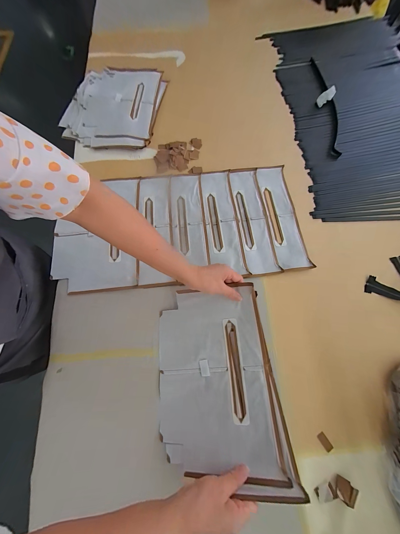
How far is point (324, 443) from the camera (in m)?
0.389
